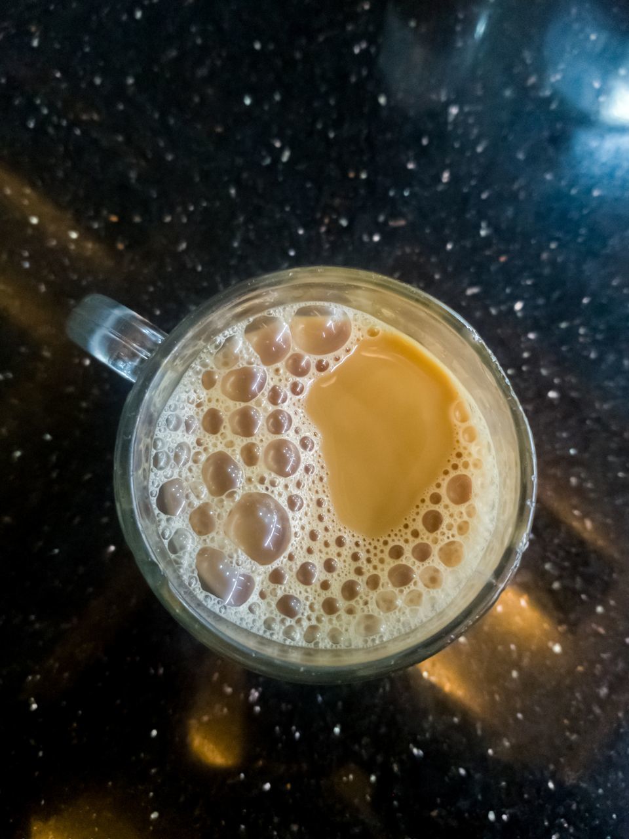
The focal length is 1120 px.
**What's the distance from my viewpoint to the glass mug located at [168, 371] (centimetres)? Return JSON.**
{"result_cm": 22.6}

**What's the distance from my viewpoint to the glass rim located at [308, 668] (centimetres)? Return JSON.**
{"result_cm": 21.8}

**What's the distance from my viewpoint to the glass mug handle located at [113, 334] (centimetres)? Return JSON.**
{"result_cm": 22.8}

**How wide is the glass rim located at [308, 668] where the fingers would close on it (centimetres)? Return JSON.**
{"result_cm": 8.1}

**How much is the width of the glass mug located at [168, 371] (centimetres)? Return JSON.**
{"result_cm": 8.2}

